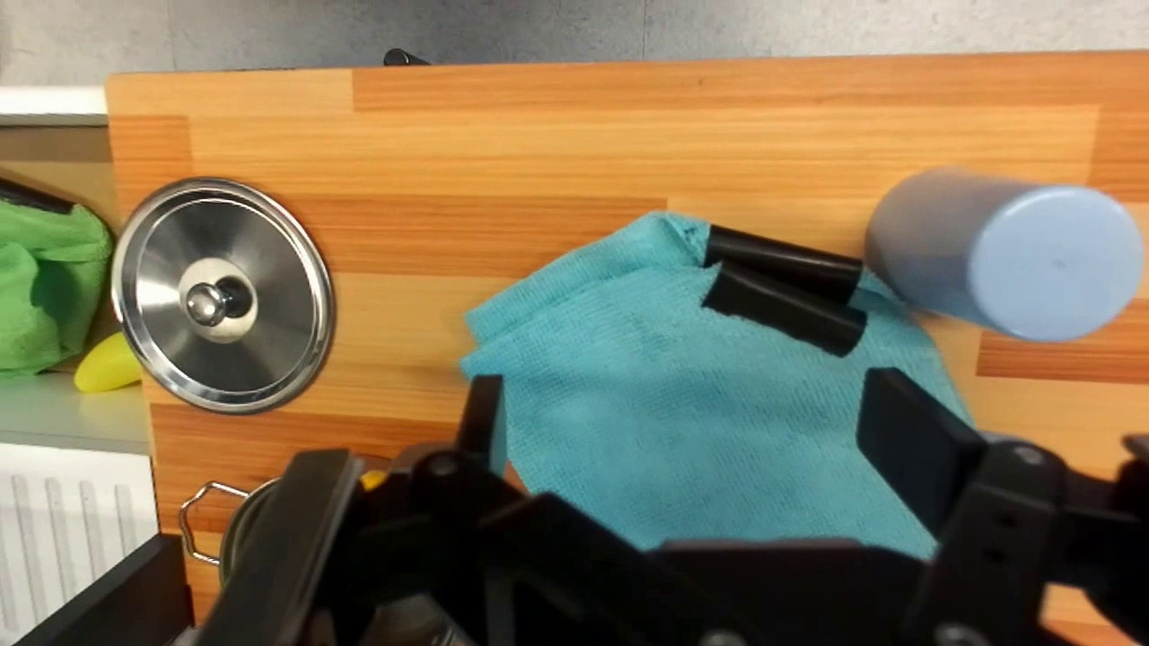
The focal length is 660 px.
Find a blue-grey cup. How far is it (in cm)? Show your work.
Position in the image: (1051, 261)
Opposite edges: (995, 330), (1012, 180)
Size in pixels = √((1012 − 995)² + (330 − 180)²) = 151 px
True size ≈ 4.1 cm
Depth = focal length × true size ÷ size in pixels = 660 × 4.1 ÷ 151 = 17.9 cm
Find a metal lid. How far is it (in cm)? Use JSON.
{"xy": [225, 297], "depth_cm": 27.3}
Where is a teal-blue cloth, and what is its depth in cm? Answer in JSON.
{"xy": [701, 432], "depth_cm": 25.0}
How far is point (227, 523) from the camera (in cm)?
28.4
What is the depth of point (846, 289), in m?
0.22
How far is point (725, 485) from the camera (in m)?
0.25
